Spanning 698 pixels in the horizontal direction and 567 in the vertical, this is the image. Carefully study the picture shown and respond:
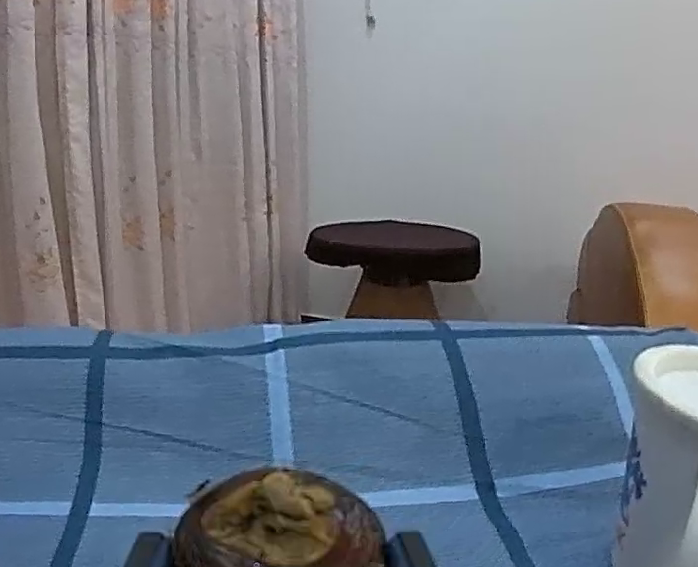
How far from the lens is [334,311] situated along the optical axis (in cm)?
270.6

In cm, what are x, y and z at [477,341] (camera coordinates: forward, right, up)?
(36.4, 7.9, -3.4)

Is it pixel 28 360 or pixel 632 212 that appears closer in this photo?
pixel 28 360

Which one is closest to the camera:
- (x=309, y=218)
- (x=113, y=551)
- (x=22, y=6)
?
(x=113, y=551)

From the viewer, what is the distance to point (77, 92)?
1385 millimetres

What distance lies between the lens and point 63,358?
32.9cm

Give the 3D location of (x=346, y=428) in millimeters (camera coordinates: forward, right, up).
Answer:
(321, -1, -78)

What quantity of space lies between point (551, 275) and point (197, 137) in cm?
148.6

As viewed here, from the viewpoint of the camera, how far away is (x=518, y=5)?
220.0 cm

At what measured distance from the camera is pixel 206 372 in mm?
333

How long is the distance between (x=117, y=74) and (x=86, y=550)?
5.231 feet

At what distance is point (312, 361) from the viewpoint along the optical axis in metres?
0.342

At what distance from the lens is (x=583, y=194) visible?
2310mm

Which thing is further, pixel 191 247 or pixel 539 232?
pixel 539 232

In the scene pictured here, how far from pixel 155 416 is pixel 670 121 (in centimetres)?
237.7

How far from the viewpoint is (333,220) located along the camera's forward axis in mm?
2656

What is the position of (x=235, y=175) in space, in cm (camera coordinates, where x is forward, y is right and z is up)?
(216.6, -40.5, 40.4)

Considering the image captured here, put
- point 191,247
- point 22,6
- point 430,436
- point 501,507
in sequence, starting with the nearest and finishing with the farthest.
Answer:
point 501,507, point 430,436, point 22,6, point 191,247

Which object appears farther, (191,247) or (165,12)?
(191,247)

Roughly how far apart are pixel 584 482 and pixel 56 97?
1490mm

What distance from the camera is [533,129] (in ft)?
7.626

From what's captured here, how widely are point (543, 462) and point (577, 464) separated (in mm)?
22

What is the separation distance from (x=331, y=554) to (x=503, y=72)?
2471 millimetres
